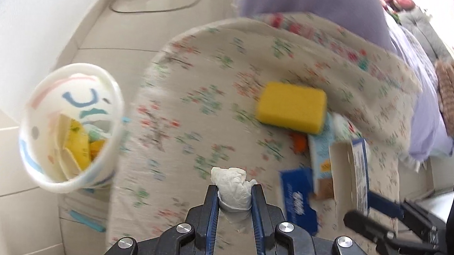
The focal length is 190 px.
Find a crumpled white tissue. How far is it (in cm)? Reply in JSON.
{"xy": [233, 189], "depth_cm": 11.4}
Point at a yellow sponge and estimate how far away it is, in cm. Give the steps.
Location: (291, 107)
Edge pixels: (259, 99), (325, 113)
Apparent span = sqrt((325 - 259)^2 + (113 - 99)^2) = 67 px
True span: about 9.0 cm
Depth = focal length * true span / apparent span = 190 * 9.0 / 67 = 25.5 cm
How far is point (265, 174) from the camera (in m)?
0.26
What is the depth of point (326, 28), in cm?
22.2
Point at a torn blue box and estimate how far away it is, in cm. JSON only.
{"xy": [297, 202], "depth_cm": 23.8}
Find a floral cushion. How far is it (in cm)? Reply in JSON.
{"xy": [191, 124], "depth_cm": 24.1}
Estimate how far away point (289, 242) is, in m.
0.07
